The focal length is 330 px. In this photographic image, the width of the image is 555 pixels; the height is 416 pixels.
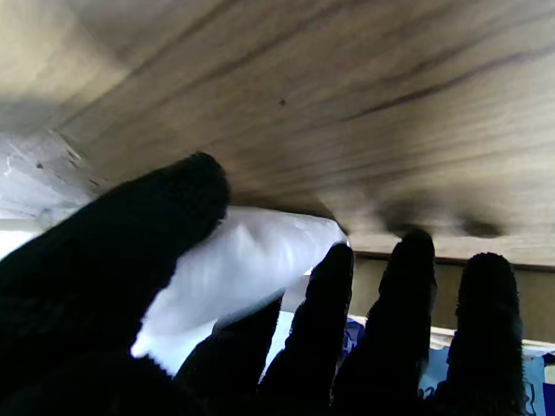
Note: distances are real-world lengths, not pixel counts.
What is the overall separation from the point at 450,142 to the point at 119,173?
0.139m

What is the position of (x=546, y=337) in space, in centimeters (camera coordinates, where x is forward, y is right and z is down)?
(13.1, 11.2, 5.4)

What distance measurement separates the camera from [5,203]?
0.981 feet

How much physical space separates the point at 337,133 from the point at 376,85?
2.1 cm

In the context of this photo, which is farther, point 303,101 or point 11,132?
point 11,132

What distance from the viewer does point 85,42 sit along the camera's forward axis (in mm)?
82

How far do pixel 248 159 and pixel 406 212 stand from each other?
0.062 meters

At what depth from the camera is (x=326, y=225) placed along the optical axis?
13.9 cm

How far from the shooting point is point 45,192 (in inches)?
8.97

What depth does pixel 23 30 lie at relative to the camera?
0.274 feet

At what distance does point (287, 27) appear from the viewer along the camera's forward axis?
0.063m

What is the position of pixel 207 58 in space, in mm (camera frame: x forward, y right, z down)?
(76, -16, -34)

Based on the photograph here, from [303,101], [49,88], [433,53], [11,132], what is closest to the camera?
[433,53]

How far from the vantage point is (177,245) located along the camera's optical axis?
0.072 m

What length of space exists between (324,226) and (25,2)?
11.1 centimetres

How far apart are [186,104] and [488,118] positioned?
0.076 metres

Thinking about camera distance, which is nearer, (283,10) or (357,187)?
(283,10)

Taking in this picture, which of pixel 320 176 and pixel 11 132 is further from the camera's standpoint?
pixel 11 132

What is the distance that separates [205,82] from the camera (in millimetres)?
84

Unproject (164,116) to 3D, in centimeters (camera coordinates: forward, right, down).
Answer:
(10.4, -3.4, -2.8)

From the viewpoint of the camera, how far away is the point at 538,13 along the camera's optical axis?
4.8 centimetres

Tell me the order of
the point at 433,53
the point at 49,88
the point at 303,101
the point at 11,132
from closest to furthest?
the point at 433,53 < the point at 303,101 < the point at 49,88 < the point at 11,132

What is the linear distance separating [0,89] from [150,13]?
0.256 feet
